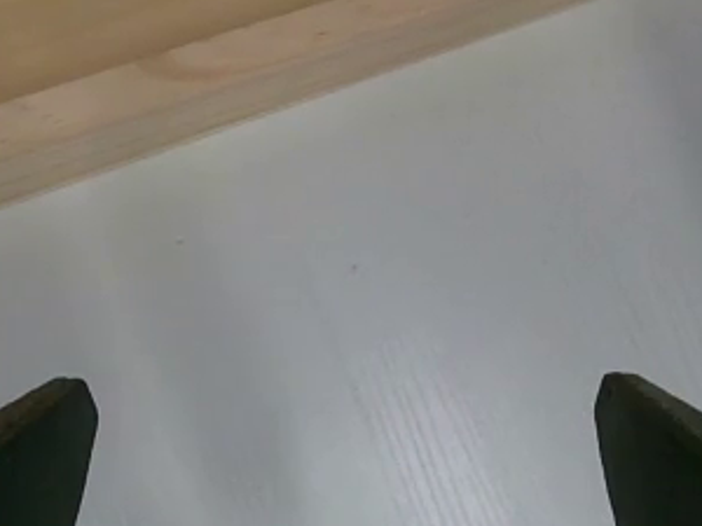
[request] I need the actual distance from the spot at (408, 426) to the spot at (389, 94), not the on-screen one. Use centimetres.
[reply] 13.6 cm
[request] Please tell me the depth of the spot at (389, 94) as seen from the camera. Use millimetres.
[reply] 377 mm
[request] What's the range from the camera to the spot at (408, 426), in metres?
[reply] 0.346 m
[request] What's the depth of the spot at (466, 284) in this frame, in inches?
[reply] 14.3 in
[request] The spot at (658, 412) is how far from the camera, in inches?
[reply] 4.8 in
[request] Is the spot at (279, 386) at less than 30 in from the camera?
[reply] yes
